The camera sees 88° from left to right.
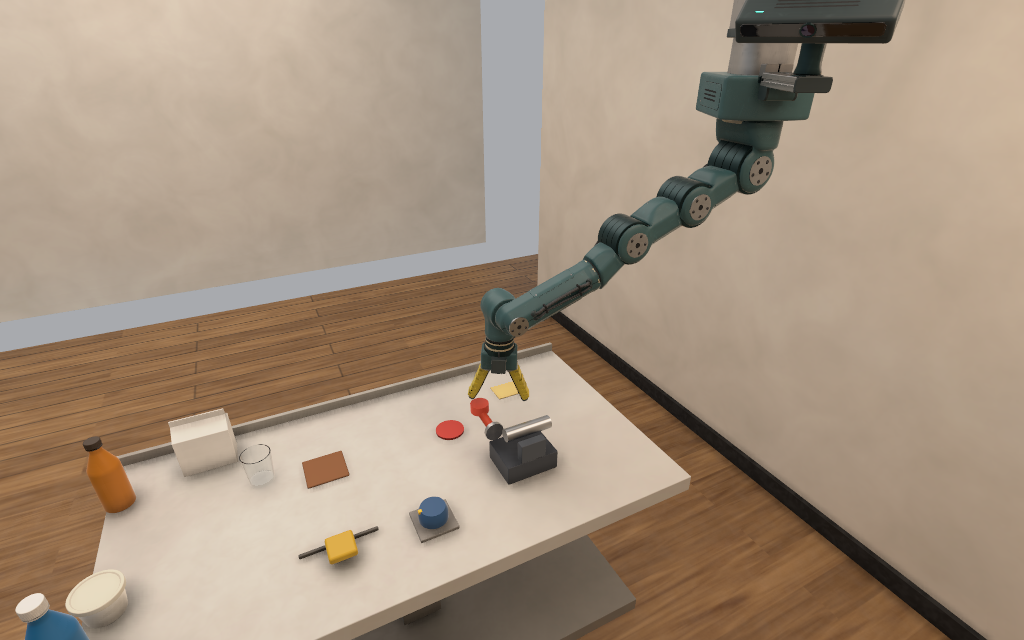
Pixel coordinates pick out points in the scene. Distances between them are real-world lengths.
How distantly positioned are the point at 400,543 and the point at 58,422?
268.0cm

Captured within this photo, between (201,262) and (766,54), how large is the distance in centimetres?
418.8

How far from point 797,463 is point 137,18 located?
14.580ft

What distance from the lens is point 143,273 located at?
12.847 ft

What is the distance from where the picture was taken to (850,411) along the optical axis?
188.6 cm

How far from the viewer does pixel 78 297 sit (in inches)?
149.36

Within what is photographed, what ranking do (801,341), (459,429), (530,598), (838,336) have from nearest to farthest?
(459,429), (530,598), (838,336), (801,341)

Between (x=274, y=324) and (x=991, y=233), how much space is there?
366.7 centimetres

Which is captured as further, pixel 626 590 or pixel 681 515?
pixel 681 515

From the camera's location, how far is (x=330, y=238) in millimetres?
4429

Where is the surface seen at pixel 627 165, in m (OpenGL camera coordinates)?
(0.586, 0.784, -2.685)

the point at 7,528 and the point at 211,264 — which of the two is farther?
the point at 211,264

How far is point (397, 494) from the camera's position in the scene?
1.13 metres

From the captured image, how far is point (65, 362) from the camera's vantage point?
3197mm

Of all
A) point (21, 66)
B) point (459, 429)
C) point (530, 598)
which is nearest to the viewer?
point (459, 429)

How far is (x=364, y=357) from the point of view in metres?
3.25

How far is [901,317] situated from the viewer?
166.6 cm

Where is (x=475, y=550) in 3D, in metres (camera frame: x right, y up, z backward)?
(-0.070, -0.439, -1.009)

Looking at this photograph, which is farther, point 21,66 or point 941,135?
point 21,66

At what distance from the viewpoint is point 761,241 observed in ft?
6.79

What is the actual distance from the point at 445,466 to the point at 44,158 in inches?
151.30

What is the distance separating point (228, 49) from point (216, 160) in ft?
2.47

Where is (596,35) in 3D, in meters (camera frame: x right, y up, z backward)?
(0.429, 1.445, -2.688)
